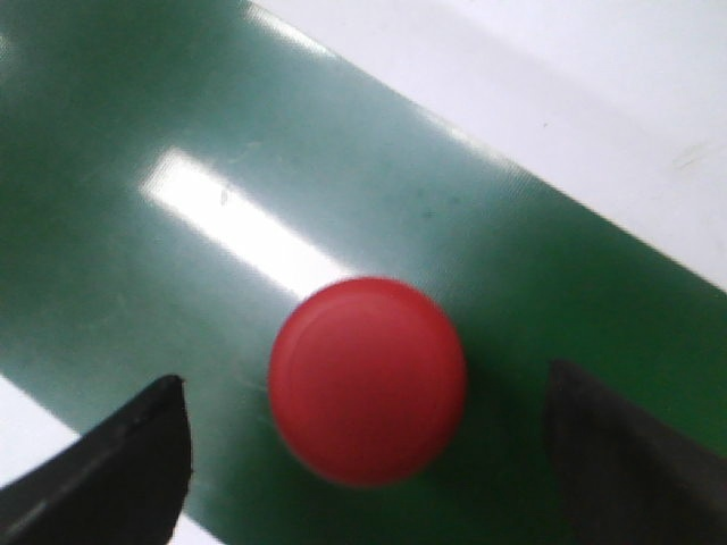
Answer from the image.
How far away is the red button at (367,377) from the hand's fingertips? 8 millimetres, roughly.
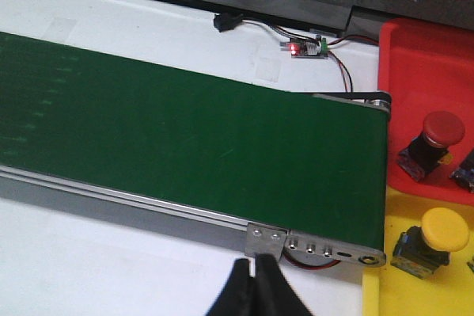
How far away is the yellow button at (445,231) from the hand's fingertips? 246 millimetres, roughly.
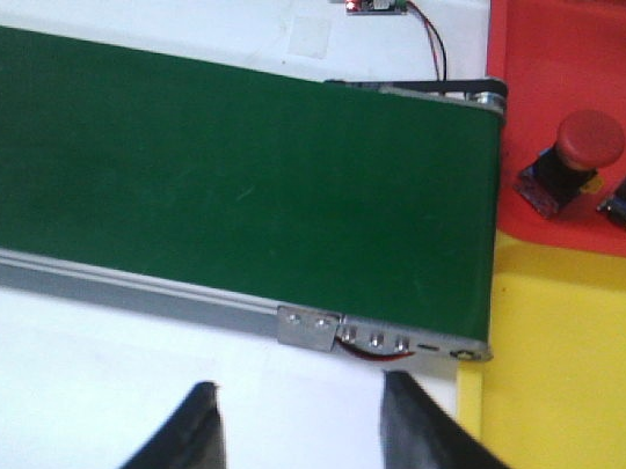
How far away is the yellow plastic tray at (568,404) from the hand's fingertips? 290 millimetres, roughly.
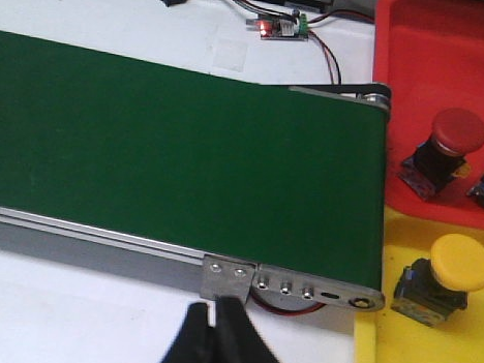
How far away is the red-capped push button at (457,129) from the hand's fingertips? 315 millimetres, roughly.
